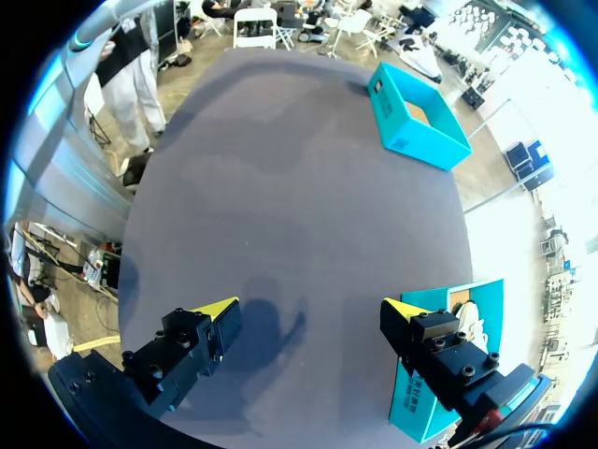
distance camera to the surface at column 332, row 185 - 44 cm.
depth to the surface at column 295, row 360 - 32 cm.
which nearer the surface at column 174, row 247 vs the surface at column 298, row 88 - The surface at column 174, row 247.
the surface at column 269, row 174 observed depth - 41 cm.
